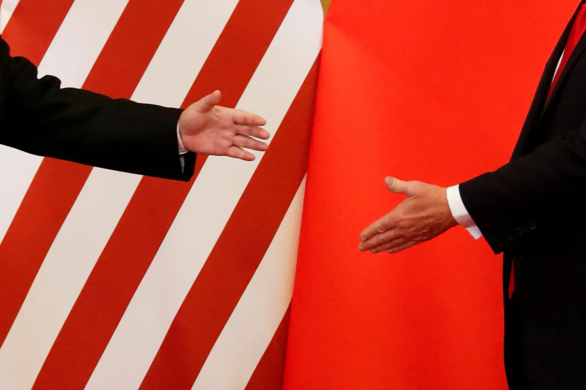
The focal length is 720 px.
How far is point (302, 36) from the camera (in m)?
1.63
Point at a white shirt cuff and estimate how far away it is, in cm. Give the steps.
Location: (461, 211)
Opposite edges: (447, 188), (477, 239)
Span in the image = sqrt((477 - 447)**2 + (239 - 188)**2) = 59 px
True span ~ 10.0 cm
Depth = focal length * true span / span in the image = 720 * 10.0 / 59 = 122.0 cm
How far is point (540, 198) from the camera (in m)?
1.13
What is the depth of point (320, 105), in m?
1.63
